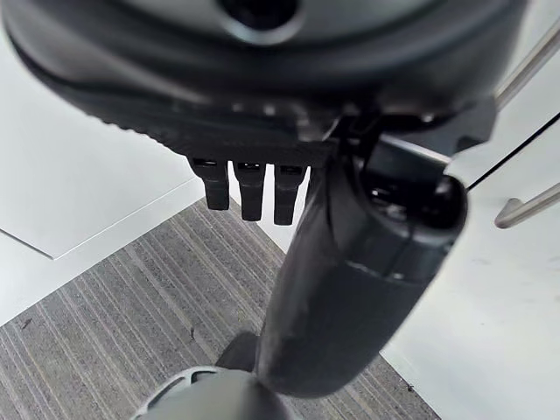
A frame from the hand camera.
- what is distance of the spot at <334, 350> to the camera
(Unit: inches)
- 2.9 inches
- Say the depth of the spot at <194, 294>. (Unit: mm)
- 637 millimetres
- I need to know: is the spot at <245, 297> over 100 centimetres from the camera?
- No
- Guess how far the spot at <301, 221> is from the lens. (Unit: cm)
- 6.7 centimetres
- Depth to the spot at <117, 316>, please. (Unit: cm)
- 59.8 centimetres
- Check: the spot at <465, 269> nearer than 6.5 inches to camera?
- No
